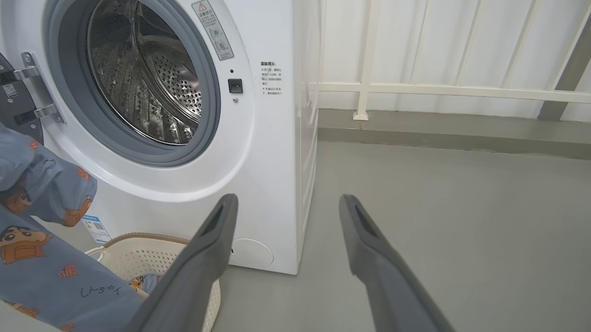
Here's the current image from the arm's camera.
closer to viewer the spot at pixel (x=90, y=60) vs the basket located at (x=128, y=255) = the spot at pixel (x=90, y=60)
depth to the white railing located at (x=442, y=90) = 110 centimetres
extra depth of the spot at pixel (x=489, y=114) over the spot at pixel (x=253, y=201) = 76 centimetres
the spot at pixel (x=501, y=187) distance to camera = 89 centimetres
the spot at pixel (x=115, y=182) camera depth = 53 centimetres
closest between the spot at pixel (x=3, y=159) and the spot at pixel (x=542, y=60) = the spot at pixel (x=3, y=159)
